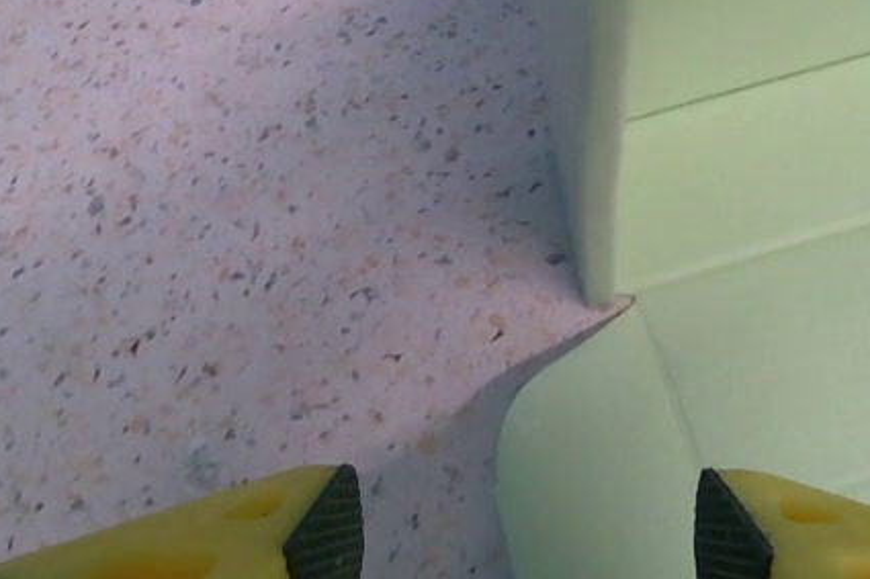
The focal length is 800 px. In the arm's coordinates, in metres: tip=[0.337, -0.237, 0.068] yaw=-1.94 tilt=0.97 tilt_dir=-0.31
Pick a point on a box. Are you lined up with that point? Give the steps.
Box: pixel (598, 506)
Going straight down, the gripper lands at: (556, 558)
Gap right in the image ≈ 0.008 m
Gap up in the image ≈ 0.008 m
Image right, in the arm's axes = (cos(yaw), sin(yaw)) = (cos(-1.94), sin(-1.94)) = (-0.361, -0.933)
Image up, in the arm's axes = (-sin(yaw), cos(yaw)) = (0.933, -0.361)
Move = gap right × image right + gap up × image up = 0.008 × (-0.361, -0.933) + 0.008 × (0.933, -0.361) = (0.005, -0.010) m
Goal = tip + move = (0.337, -0.237) + (0.005, -0.010) = (0.342, -0.247) m
Distance to move = √(0.005² + (-0.010)²) = 0.011 m
Lined up (within 0.02 m)? 0.011 < 0.02, so yes
